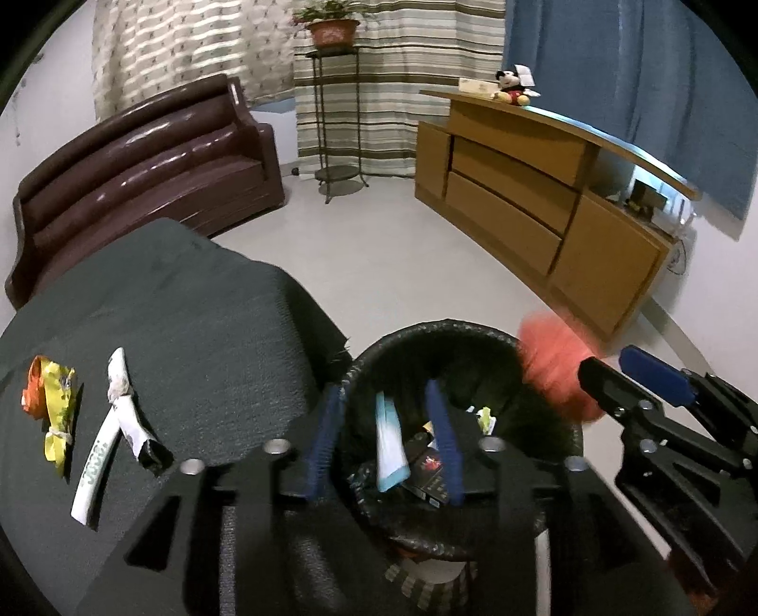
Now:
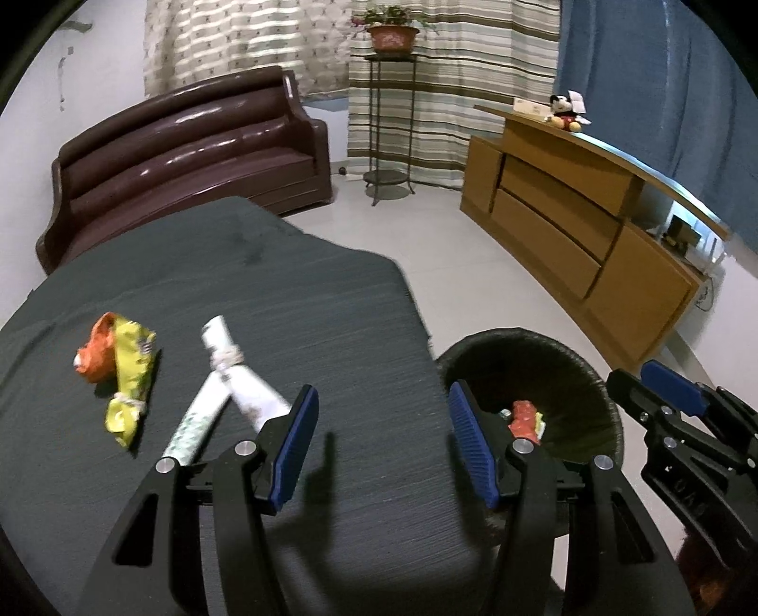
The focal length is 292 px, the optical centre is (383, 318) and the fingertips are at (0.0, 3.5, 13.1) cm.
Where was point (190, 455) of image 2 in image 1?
[95, 478]
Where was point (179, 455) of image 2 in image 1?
[88, 479]
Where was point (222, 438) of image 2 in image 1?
[119, 463]
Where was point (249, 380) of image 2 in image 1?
[128, 410]
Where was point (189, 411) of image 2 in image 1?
[96, 439]
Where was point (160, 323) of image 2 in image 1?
[83, 358]
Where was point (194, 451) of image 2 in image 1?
[98, 475]
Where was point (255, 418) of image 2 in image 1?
[132, 444]
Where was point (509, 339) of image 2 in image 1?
[435, 332]
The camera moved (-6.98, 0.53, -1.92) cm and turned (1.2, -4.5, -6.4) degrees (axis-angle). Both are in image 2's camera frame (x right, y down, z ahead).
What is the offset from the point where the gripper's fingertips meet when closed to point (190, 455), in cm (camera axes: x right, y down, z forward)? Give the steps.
Match in image 1: (95, 478)
Lens distortion: too large to triangulate
Estimated depth ≈ 11.5 cm
Right of the camera ≈ -10.1 cm
Down from the camera ≈ 7.1 cm
From the fingertips = (right, down, depth) - fingertips = (-10.1, 7.1, 11.5) - (0.0, 3.5, 13.1) = (-10.1, 3.6, -1.6) cm
Between the fingers? no
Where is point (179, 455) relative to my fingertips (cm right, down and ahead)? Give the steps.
Match in image 1: (88, 479)
Lens distortion: too large to triangulate
Estimated depth ≈ 11.1 cm
Right of the camera ≈ -10.5 cm
Down from the camera ≈ 7.1 cm
From the fingertips = (right, down, depth) - fingertips = (-10.5, 7.1, 11.1) - (0.0, 3.5, 13.1) = (-10.5, 3.6, -2.0) cm
Between the fingers? no
